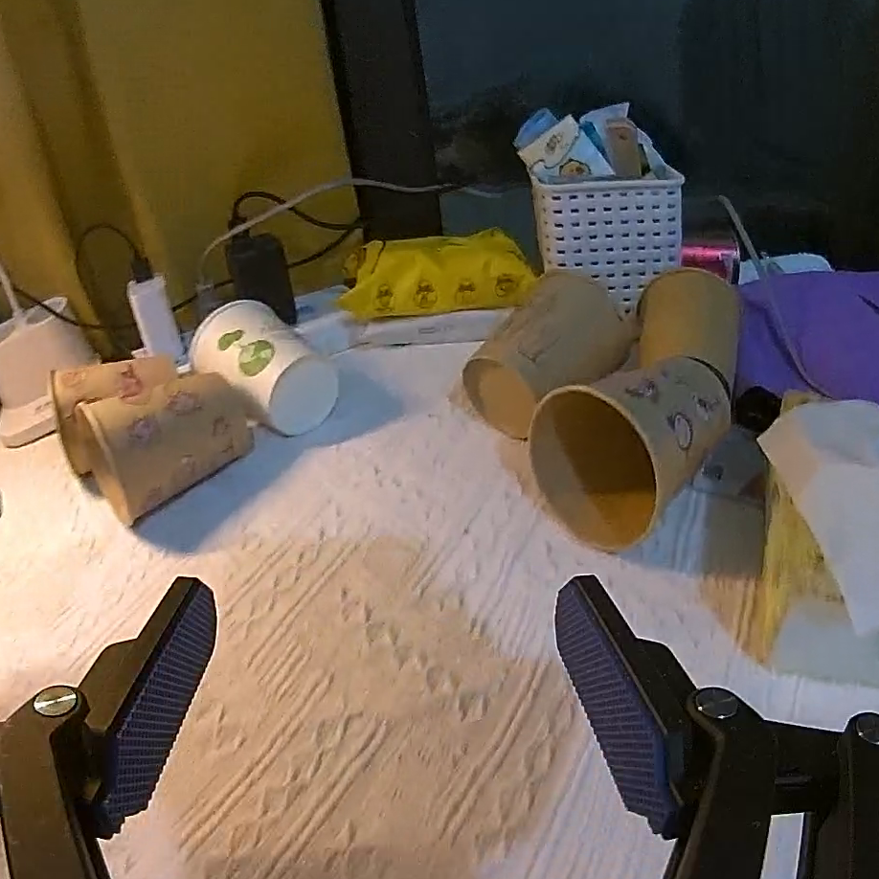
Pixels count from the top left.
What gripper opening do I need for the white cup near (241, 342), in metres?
0.05 m

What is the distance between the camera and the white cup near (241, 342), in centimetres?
35 cm

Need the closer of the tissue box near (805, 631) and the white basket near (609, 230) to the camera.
The tissue box

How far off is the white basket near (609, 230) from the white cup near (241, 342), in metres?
0.24 m

